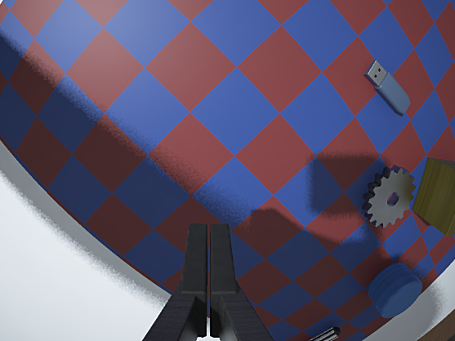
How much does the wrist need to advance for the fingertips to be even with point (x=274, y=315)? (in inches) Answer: 2.6 inches
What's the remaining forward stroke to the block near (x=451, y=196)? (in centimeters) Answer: 2.8 centimeters
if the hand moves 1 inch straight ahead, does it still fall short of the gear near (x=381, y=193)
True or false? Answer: True
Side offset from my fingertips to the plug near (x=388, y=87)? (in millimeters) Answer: 115 millimeters to the right
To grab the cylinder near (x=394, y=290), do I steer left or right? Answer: Right
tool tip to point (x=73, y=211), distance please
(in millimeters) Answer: 117 millimeters
